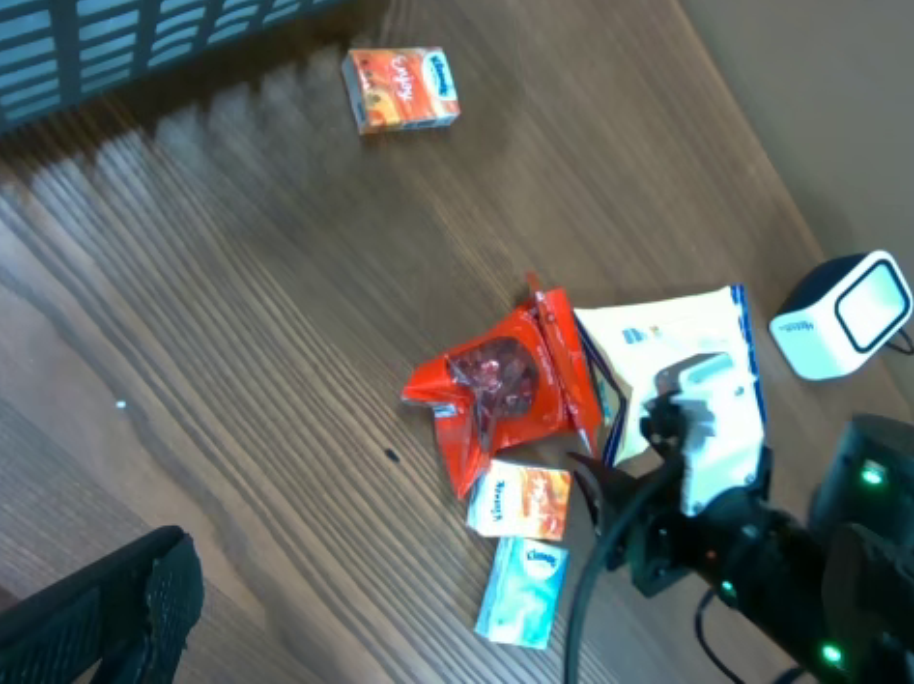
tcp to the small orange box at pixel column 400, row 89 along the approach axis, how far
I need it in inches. roughly 15.6 in
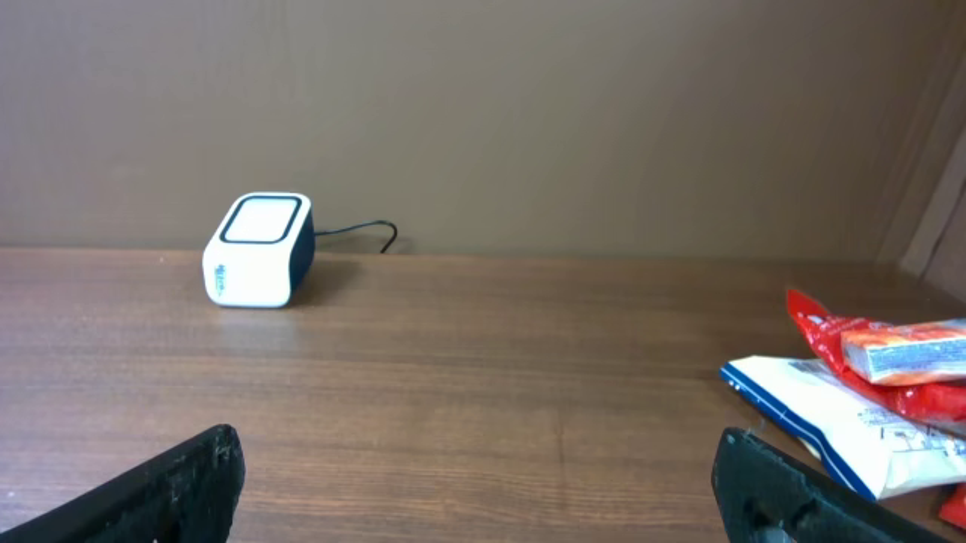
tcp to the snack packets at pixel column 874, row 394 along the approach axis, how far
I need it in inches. roughly 7.3 in
